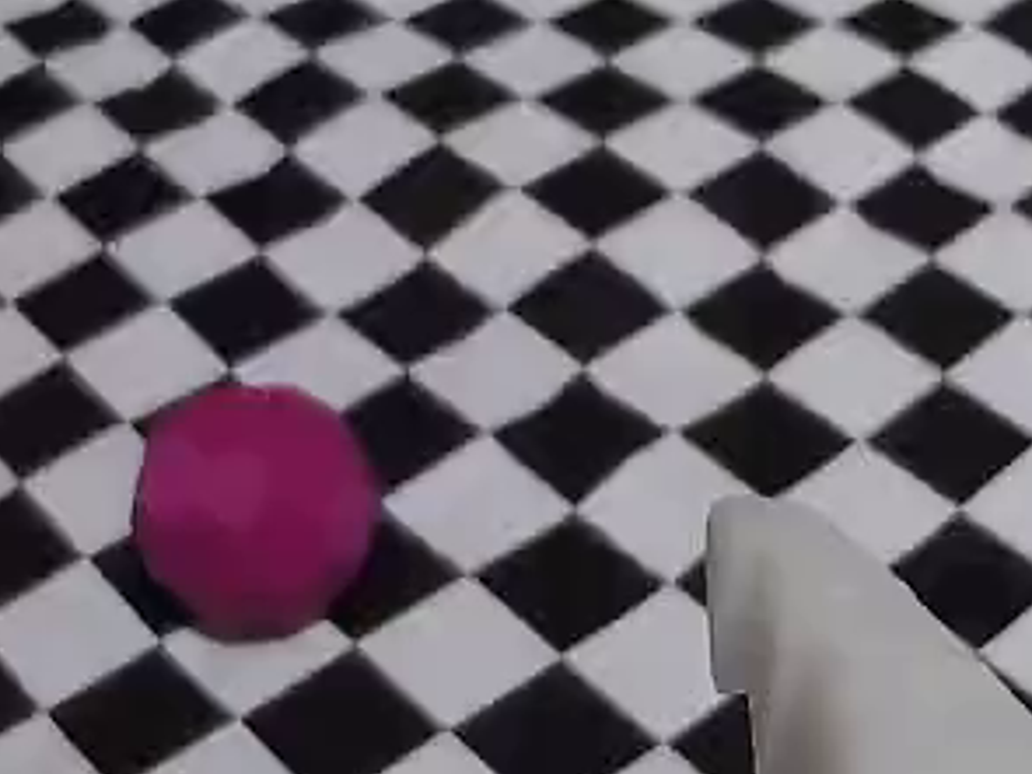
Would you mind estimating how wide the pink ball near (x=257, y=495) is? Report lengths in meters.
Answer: 0.03 m
